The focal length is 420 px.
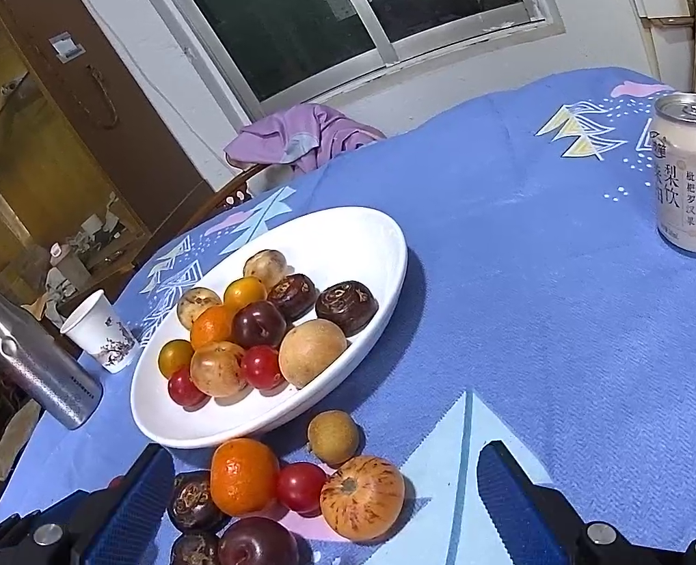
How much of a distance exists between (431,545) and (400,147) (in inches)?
18.86

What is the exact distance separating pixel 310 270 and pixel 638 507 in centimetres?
31.9

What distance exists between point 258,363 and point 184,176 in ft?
4.42

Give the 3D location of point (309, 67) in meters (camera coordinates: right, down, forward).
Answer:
(-0.130, -0.786, 1.390)

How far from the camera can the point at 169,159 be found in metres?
1.37

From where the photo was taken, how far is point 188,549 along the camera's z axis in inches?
7.20

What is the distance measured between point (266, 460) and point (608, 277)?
9.01 inches

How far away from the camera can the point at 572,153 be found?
34.4cm

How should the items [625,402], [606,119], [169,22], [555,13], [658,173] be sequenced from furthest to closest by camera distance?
[169,22] → [555,13] → [606,119] → [658,173] → [625,402]

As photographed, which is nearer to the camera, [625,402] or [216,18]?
[625,402]

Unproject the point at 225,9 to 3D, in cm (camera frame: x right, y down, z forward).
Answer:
(-42.7, -102.3, 126.7)

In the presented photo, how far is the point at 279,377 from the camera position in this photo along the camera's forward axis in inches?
10.49

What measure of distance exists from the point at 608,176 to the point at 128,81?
1.50m

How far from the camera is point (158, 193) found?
4.189 ft

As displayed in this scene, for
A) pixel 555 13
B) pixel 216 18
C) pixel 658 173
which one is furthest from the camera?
pixel 216 18

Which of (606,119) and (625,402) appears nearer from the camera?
(625,402)

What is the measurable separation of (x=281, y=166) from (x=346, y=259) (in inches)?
43.09

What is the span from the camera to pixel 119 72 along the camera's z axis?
1.20 m

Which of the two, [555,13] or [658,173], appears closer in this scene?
[658,173]

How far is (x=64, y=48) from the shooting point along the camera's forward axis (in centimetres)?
96.8

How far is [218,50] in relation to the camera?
1342 millimetres

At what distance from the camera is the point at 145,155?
1256 mm

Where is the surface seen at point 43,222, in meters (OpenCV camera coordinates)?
(-1.357, -0.317, 1.527)
